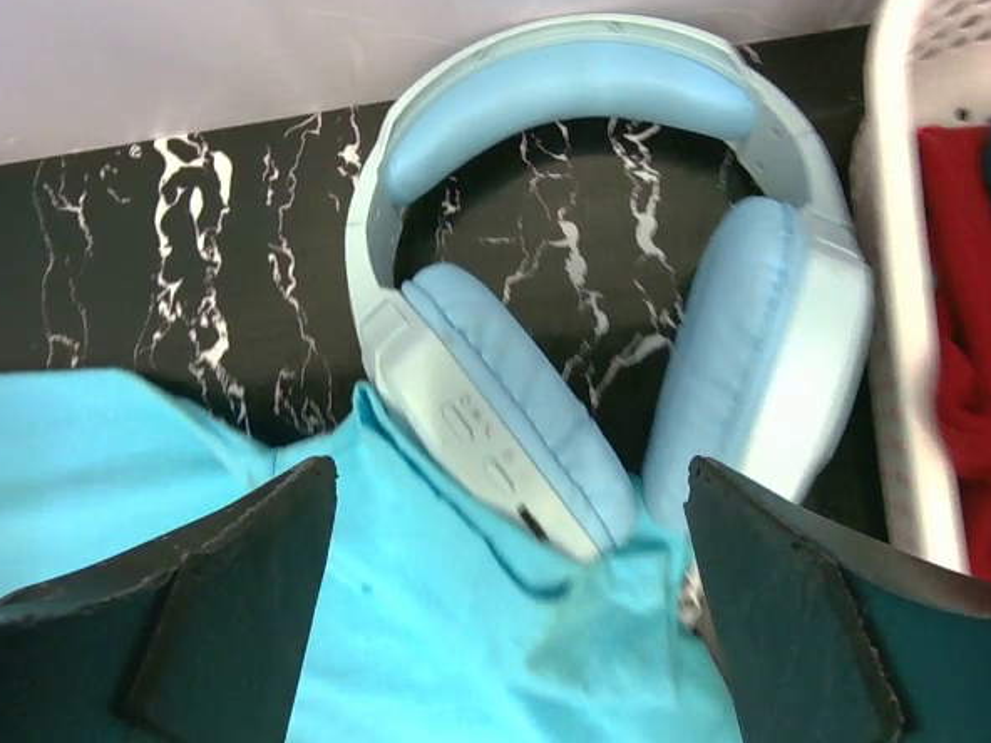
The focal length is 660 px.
(1) How far to go forward till I'm level with the white basket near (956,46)? In centimeters, please. Return JSON.
Solution: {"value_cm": 18.8}
(2) The gripper must shift which way to line up with the white basket, left or right? Return JSON.
Solution: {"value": "right"}
